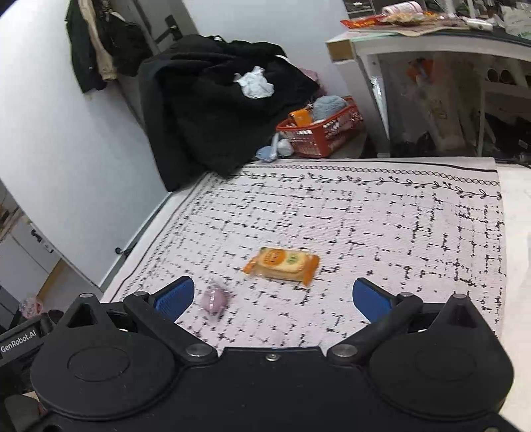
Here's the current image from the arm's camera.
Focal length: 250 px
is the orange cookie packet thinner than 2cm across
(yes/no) no
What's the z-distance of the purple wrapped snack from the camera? 31.6cm
